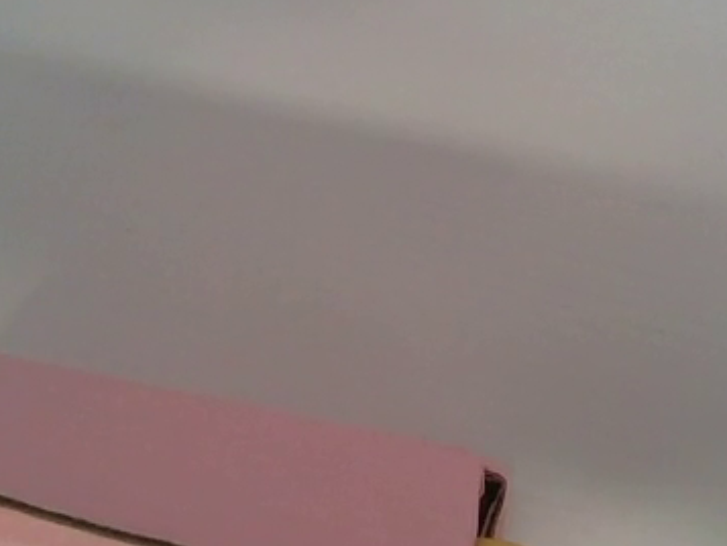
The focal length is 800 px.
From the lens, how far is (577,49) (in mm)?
228

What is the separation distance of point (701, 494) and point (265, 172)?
14.6 cm

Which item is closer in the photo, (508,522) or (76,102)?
(508,522)

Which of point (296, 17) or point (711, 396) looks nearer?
point (711, 396)

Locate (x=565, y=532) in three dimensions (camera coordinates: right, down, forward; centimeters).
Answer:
(5.0, 6.4, 19.2)

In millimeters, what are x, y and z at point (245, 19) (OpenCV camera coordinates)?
(-36, -78, 250)

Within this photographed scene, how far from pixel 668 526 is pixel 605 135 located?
0.349 ft

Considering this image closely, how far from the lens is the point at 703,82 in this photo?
218 millimetres

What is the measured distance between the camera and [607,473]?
19.4cm

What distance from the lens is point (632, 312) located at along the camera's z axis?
0.204 m

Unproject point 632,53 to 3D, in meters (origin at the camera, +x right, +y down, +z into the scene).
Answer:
(0.078, -0.064, 0.225)

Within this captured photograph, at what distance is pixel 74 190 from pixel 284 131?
6.4 centimetres

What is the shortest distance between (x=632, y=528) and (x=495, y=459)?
3.8 centimetres

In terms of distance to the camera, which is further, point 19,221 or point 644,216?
point 19,221

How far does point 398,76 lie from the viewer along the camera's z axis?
0.235m

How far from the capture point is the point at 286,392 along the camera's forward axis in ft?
0.704

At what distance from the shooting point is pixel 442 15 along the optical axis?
239 mm

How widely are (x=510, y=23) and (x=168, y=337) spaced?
13.4 cm

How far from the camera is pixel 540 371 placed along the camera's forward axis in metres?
0.204

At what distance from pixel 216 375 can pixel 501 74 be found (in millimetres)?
117

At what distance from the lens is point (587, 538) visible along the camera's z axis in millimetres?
191
